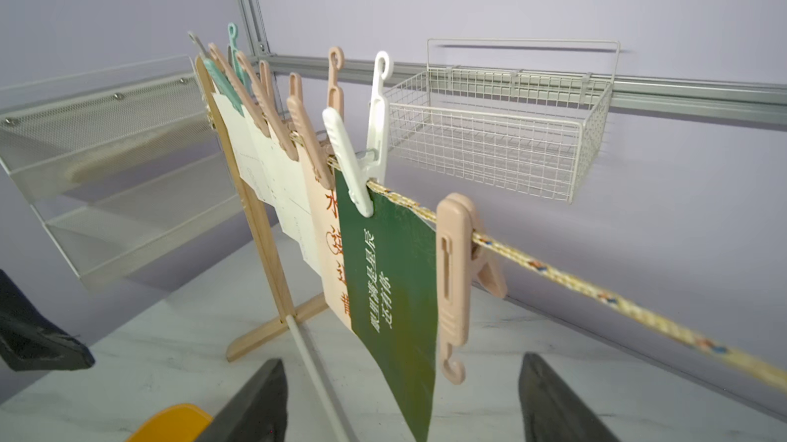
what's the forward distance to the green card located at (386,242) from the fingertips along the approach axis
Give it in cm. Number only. 7.2
